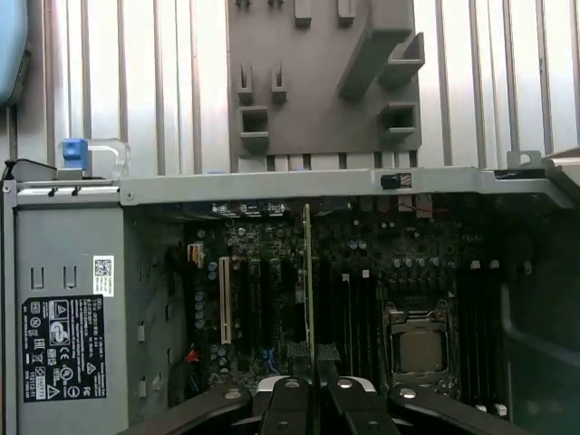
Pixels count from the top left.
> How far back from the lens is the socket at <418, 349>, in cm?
Approx. 36.8 cm
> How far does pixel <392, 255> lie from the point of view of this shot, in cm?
Approx. 37.7 cm
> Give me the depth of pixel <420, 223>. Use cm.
Approx. 37.9 cm
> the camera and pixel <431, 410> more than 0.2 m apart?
No
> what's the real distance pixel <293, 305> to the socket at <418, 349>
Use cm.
Approx. 13.6 cm
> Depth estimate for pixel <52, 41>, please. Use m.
Approx. 0.391 m
